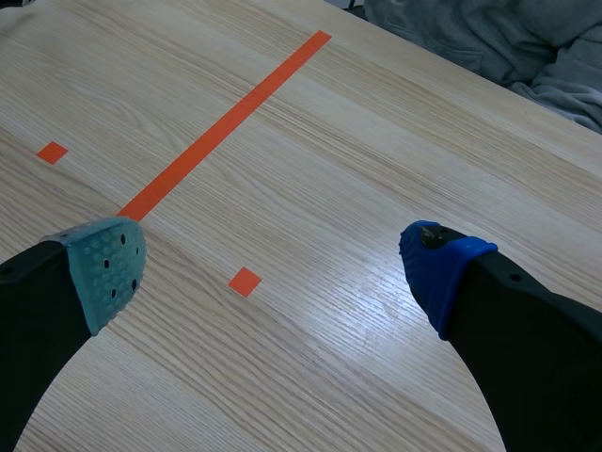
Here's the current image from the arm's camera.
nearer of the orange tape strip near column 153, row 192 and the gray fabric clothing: the orange tape strip
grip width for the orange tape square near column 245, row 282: 19 millimeters
